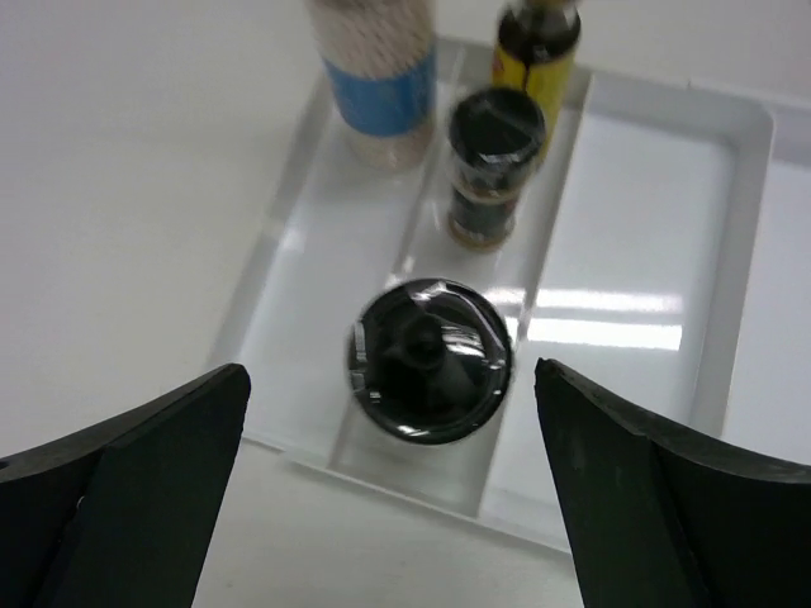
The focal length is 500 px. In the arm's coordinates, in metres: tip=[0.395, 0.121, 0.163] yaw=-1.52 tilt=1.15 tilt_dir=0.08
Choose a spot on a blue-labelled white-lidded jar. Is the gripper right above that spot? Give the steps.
Blue-labelled white-lidded jar: pixel (375, 43)
Where the gripper would land: (399, 385)
Offset right in the image ~ -0.010 m
Offset up in the image ~ 0.146 m
Image right, in the arm's axes = (cos(yaw), sin(yaw)) = (cos(-1.52), sin(-1.52)) = (0.051, -0.999)
Image up, in the arm's axes = (-sin(yaw), cos(yaw)) = (0.999, 0.051)
Move = offset right * image right + offset up * image up = -0.010 * (0.051, -0.999) + 0.146 * (0.999, 0.051) = (0.145, 0.017) m
New position = tip + move = (0.395, 0.121) + (0.145, 0.017) = (0.540, 0.138) m
Distance to move = sqrt(0.145**2 + 0.017**2) = 0.146 m
Lined up (within 0.02 m)? 0.146 >= 0.02, so no
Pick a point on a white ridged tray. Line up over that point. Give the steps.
White ridged tray: pixel (649, 269)
Where the gripper would land: (399, 385)
Offset right in the image ~ 0.140 m
Offset up in the image ~ 0.080 m
Image right, in the arm's axes = (cos(yaw), sin(yaw)) = (cos(-1.52), sin(-1.52)) = (0.051, -0.999)
Image up, in the arm's axes = (-sin(yaw), cos(yaw)) = (0.999, 0.051)
Move = offset right * image right + offset up * image up = 0.140 * (0.051, -0.999) + 0.080 * (0.999, 0.051) = (0.087, -0.136) m
New position = tip + move = (0.395, 0.121) + (0.087, -0.136) = (0.482, -0.015) m
Distance to move = sqrt(0.087**2 + (-0.136)**2) = 0.161 m
Lined up before the move (within 0.02 m)? 0.161 >= 0.02, so no
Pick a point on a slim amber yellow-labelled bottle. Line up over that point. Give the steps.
Slim amber yellow-labelled bottle: pixel (539, 31)
Where the gripper would land: (399, 385)
Offset right in the image ~ 0.059 m
Offset up in the image ~ 0.146 m
Image right, in the arm's axes = (cos(yaw), sin(yaw)) = (cos(-1.52), sin(-1.52)) = (0.051, -0.999)
Image up, in the arm's axes = (-sin(yaw), cos(yaw)) = (0.999, 0.051)
Move = offset right * image right + offset up * image up = 0.059 * (0.051, -0.999) + 0.146 * (0.999, 0.051) = (0.149, -0.051) m
New position = tip + move = (0.395, 0.121) + (0.149, -0.051) = (0.544, 0.070) m
Distance to move = sqrt(0.149**2 + (-0.051)**2) = 0.157 m
Lined up before the move (within 0.02 m)? 0.157 >= 0.02, so no
